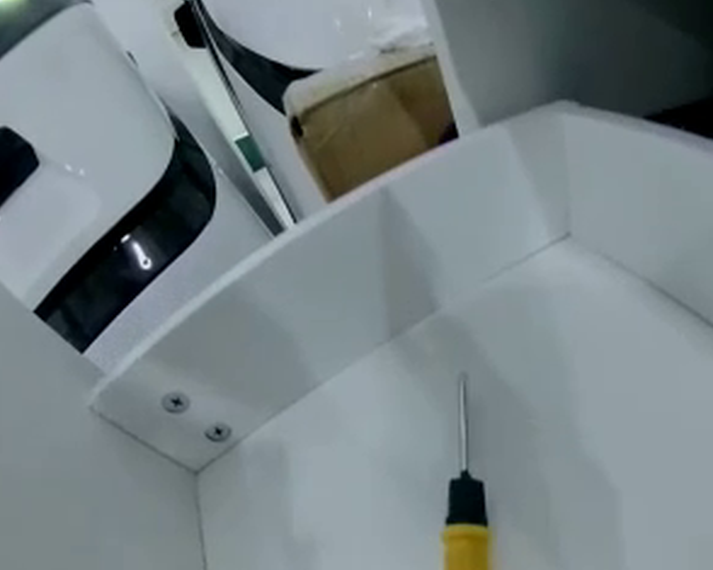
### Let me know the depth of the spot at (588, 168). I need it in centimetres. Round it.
Somewhere near 16 cm.

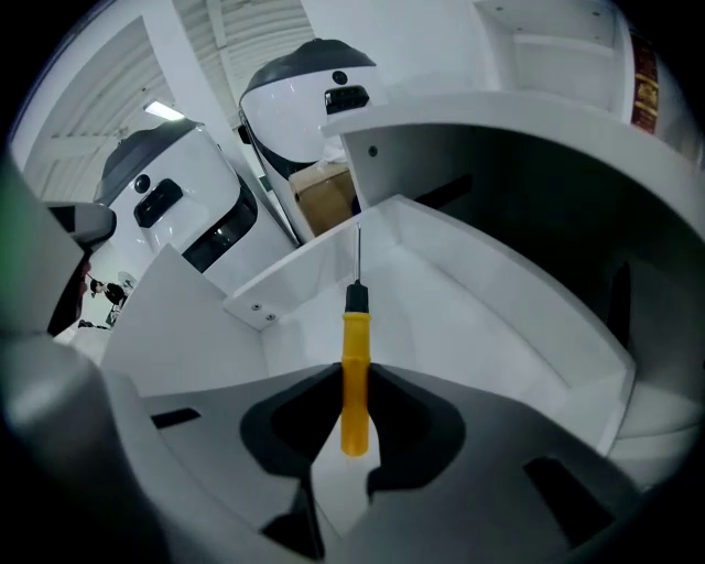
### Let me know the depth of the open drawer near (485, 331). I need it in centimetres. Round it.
Somewhere near 14 cm.

